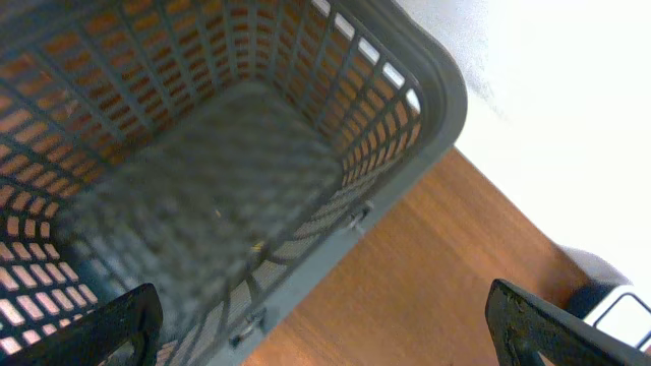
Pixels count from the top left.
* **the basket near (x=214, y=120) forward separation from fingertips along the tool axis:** 0.41 m
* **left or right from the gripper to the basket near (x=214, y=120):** Left
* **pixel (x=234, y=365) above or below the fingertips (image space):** Below
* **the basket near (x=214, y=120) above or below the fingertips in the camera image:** Above
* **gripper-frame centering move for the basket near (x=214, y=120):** Left: 0.17 m, down: 0.06 m
